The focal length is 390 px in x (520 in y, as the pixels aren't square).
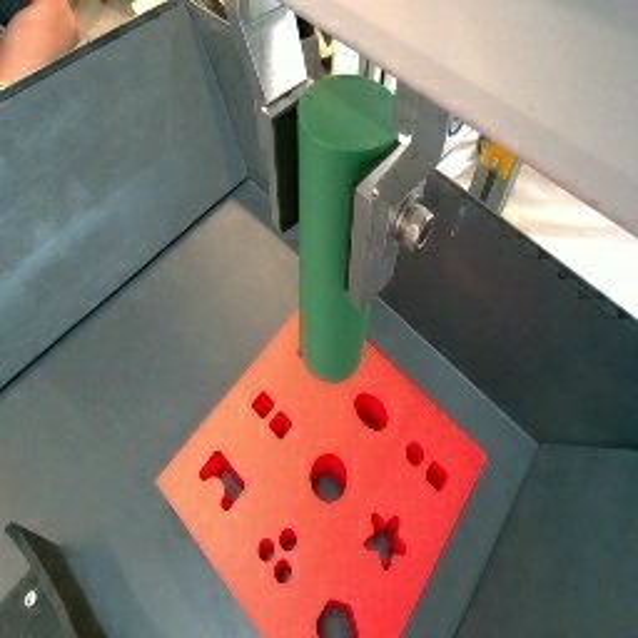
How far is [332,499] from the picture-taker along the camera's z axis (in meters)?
0.399

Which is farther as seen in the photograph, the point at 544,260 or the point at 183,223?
the point at 183,223

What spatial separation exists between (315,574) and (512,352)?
10.52 inches

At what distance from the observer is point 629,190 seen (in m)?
0.057

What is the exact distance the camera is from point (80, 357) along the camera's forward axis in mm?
477

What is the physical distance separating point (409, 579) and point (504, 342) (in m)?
0.212

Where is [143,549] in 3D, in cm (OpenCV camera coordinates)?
(-16.9, 17.4, 38.8)

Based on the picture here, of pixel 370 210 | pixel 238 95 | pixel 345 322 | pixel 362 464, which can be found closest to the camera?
pixel 370 210

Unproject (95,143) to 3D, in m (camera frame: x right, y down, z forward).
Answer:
(-0.280, -0.171, 0.500)

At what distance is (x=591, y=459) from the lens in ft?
1.267

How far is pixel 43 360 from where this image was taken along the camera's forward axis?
1.558ft

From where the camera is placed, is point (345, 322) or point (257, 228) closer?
point (345, 322)

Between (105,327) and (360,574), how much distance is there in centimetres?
38.0

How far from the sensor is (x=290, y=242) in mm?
557

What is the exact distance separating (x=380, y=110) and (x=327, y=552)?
0.302 m

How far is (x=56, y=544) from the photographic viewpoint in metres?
0.382

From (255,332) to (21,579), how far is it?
0.298 metres

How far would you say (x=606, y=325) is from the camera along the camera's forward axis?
1.120ft

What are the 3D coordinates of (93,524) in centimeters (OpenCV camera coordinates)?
(-22.5, 15.9, 39.7)

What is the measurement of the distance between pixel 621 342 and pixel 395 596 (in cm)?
25.9

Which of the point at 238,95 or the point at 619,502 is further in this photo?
the point at 238,95

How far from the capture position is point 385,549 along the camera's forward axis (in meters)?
0.370

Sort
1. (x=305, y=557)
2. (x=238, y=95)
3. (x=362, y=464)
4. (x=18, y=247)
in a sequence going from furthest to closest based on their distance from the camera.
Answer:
(x=238, y=95)
(x=18, y=247)
(x=362, y=464)
(x=305, y=557)
